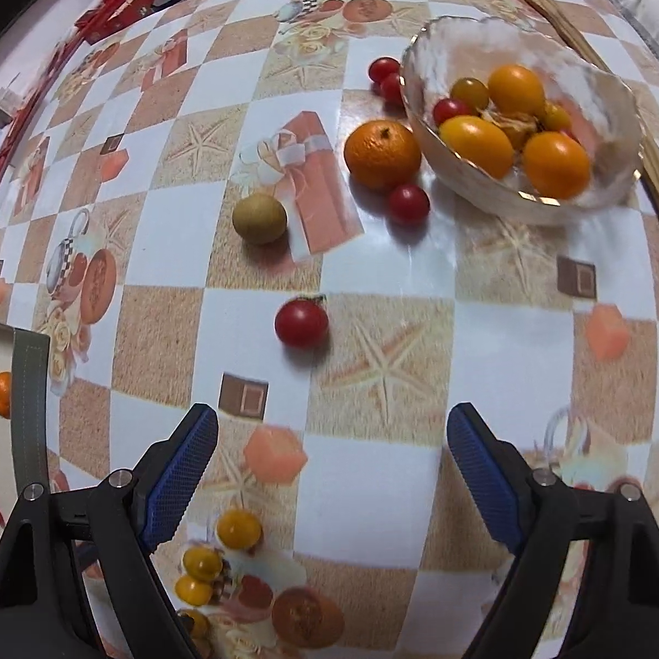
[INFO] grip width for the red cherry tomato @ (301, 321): 2 centimeters
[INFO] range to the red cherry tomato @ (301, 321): 14 centimeters
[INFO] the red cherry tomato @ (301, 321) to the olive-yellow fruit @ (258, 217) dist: 5 centimeters
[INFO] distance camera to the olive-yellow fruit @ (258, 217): 15 centimeters
